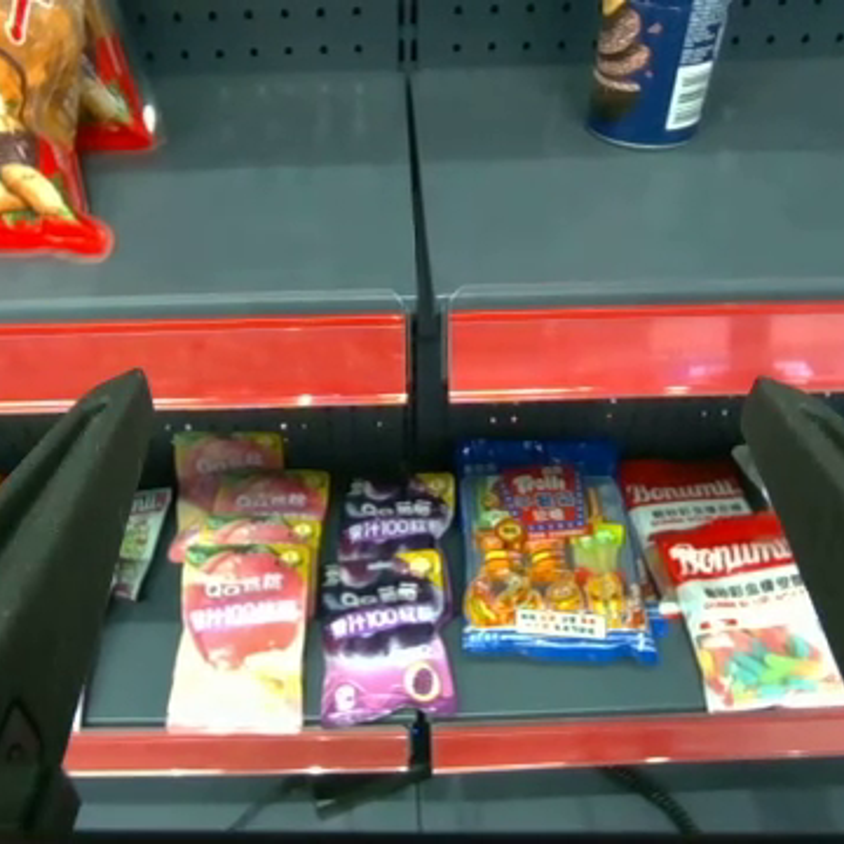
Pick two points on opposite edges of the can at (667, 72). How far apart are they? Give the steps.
Physical size ≈ 6.1 cm
Edges: (597, 62), (709, 78)
Apparent size = sqrt((709 - 597)^2 + (78 - 62)^2) = 113 px
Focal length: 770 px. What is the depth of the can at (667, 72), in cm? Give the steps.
Distance = focal length * physical size / apparent size = 770 * 6.1 / 113 = 41.6 cm
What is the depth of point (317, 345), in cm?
33.6
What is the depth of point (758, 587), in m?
0.665
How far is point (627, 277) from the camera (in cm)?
33.8
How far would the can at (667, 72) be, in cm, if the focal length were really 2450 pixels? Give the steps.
Distance = focal length * physical size / apparent size = 2450 * 6.1 / 113 = 132.3 cm
